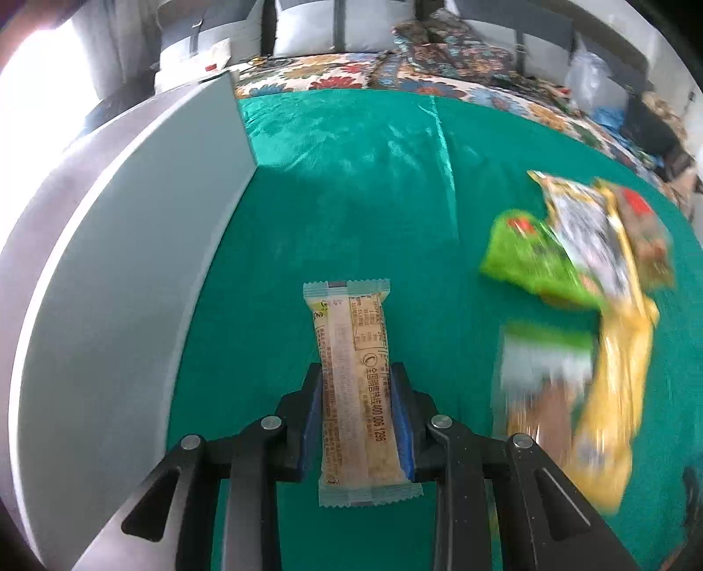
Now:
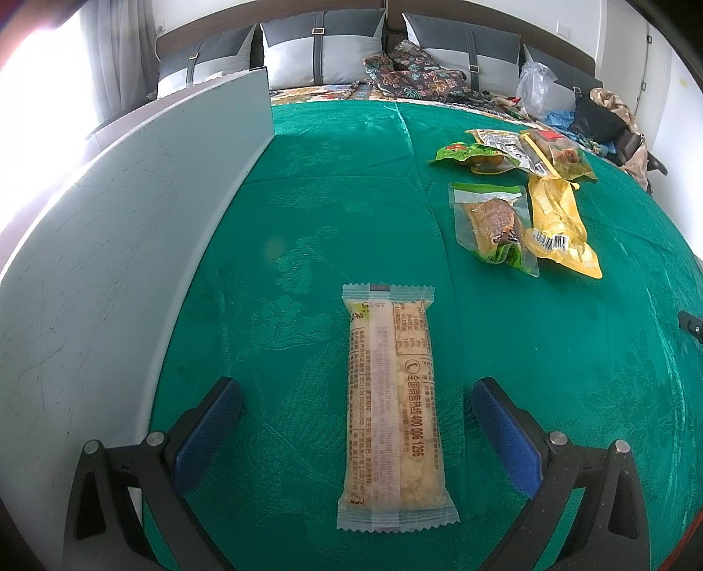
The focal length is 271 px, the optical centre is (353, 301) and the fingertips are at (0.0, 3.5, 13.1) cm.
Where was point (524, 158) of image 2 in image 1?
[608, 265]
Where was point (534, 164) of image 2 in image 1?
[617, 278]
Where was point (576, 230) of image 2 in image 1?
[628, 425]
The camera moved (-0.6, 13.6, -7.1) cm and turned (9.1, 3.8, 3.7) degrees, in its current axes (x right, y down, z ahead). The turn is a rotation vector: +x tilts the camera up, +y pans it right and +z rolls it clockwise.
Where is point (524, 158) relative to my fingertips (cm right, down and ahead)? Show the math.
Same point in image 1: (608, 265)
Lens distortion: too large to triangulate
Depth by eye ≈ 21.0 cm
Right of the camera ≈ 17.6 cm
Down from the camera ≈ -14.7 cm
From the fingertips = (right, down, depth) − fingertips = (17.6, -14.7, 21.0) − (0.0, 3.5, 13.1) = (17.6, -18.2, 7.9) cm
Between the fingers? no
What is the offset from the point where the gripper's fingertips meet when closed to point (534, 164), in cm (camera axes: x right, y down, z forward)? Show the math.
Same point in image 1: (617, 278)
Lens distortion: too large to triangulate
Depth by eye ≈ 20.4 cm
Right of the camera ≈ 18.4 cm
Down from the camera ≈ -13.9 cm
From the fingertips = (right, down, depth) − fingertips = (18.4, -13.9, 20.4) − (0.0, 3.5, 13.1) = (18.4, -17.4, 7.3) cm
Between the fingers? no
